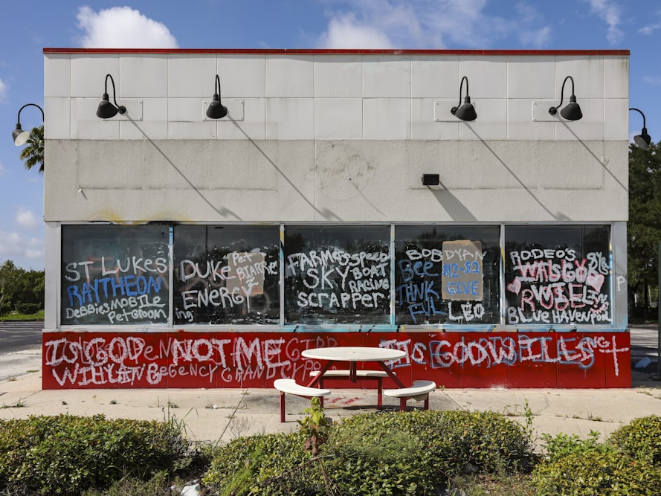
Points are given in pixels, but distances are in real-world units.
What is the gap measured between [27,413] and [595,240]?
856 centimetres

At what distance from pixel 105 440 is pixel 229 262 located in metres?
4.75

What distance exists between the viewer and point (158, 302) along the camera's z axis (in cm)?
922

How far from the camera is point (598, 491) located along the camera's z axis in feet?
12.4

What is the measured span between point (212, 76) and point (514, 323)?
620cm

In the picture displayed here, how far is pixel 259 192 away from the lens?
917 centimetres

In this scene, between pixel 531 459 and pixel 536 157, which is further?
pixel 536 157

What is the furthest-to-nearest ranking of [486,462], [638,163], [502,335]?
[638,163] → [502,335] → [486,462]

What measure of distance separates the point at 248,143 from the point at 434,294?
3806 mm

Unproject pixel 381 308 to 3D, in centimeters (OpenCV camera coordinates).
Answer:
(80, 95, 915)

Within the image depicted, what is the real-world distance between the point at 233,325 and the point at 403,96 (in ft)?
14.8

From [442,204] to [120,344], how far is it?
5.49 meters

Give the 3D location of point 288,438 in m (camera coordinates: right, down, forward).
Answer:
(-0.34, 1.55, 4.71)

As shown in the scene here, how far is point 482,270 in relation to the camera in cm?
919

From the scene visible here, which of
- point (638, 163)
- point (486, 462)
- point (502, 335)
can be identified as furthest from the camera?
point (638, 163)

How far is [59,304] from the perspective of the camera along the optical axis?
916cm

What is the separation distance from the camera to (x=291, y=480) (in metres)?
3.99

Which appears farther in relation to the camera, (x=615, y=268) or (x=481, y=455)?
(x=615, y=268)

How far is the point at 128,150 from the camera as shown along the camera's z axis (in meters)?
9.24

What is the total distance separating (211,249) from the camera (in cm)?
924

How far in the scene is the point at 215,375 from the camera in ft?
29.7

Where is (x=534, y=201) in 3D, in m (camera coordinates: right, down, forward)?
(3.25, -0.73, 9.12)
